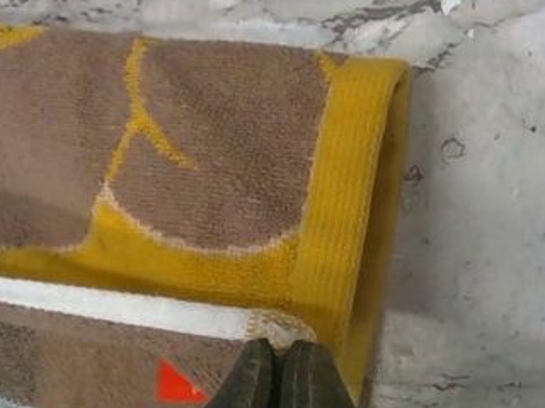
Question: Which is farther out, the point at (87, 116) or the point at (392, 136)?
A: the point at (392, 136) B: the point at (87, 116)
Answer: B

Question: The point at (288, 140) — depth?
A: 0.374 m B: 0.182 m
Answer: B

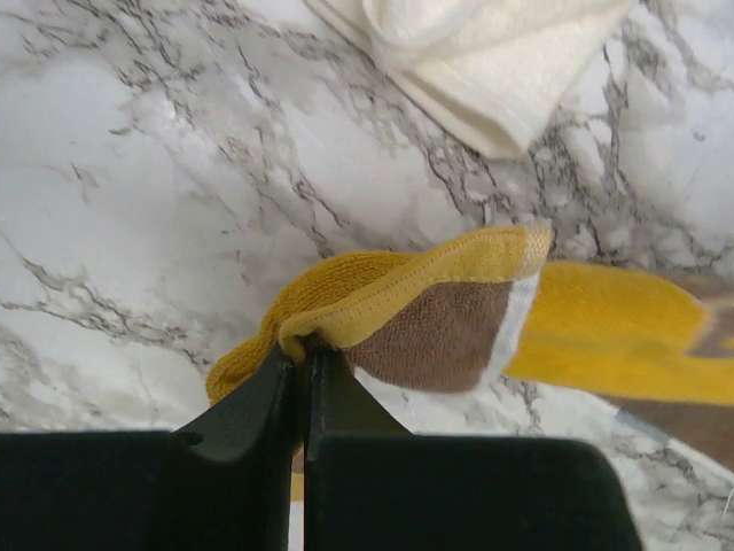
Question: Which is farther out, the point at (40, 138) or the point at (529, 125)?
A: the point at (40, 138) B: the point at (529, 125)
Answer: B

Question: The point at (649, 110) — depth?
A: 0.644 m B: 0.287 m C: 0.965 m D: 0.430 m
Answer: B

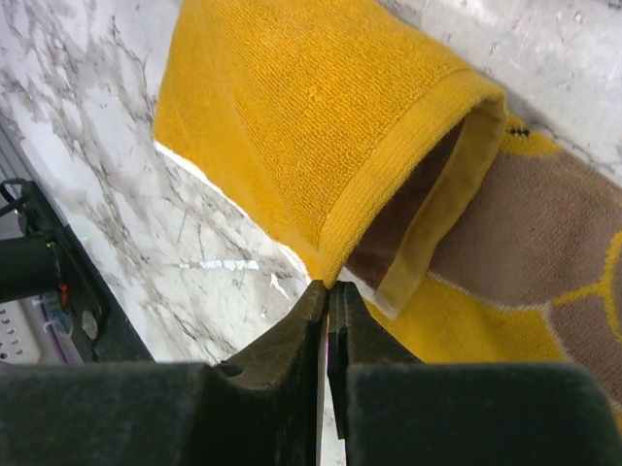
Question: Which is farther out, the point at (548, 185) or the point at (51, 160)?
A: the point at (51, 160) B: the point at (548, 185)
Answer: A

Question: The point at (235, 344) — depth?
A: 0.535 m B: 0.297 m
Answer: B

